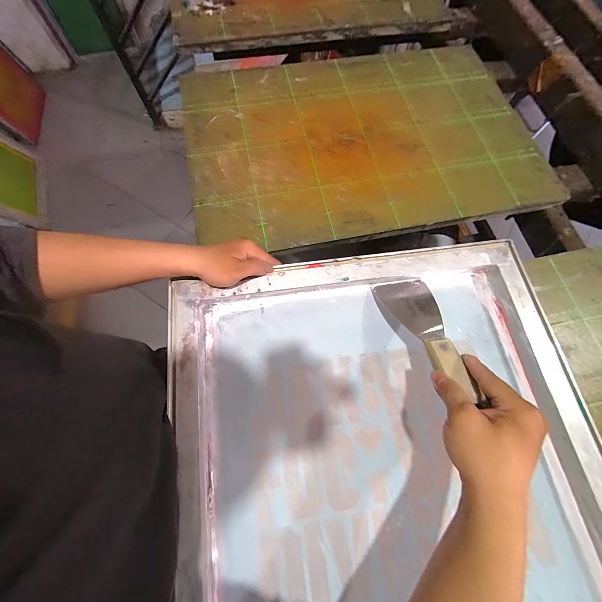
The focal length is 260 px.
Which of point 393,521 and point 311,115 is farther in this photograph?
point 311,115

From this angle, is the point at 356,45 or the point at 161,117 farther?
the point at 161,117

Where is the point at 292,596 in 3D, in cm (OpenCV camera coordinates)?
(-0.8, 28.6, 25.0)

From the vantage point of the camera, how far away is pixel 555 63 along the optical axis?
467 millimetres

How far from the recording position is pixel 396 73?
0.493 meters

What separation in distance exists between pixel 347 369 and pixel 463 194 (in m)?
0.339

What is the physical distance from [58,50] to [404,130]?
2.278 metres

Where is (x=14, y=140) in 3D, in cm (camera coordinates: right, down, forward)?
(-148.9, -83.6, 133.9)

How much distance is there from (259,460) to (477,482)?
208 millimetres

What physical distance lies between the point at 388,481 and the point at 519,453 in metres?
0.144

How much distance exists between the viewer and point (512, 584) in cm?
16.1

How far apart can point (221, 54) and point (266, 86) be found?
0.160m

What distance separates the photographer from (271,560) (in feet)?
0.847

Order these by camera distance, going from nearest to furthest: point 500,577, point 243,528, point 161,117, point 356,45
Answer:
point 500,577, point 243,528, point 356,45, point 161,117

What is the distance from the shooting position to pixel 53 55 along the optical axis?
1.529 metres

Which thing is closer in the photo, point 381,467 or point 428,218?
point 381,467

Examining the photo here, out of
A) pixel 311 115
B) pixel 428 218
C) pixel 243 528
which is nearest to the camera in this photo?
pixel 243 528

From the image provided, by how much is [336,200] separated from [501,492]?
0.376 metres

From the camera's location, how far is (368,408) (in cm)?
30.7

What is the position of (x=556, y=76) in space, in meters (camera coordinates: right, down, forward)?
(0.464, -0.409, 0.468)

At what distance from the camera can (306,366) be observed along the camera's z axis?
1.048ft

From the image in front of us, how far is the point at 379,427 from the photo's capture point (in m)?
0.300

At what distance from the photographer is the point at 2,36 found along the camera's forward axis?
1.477 m
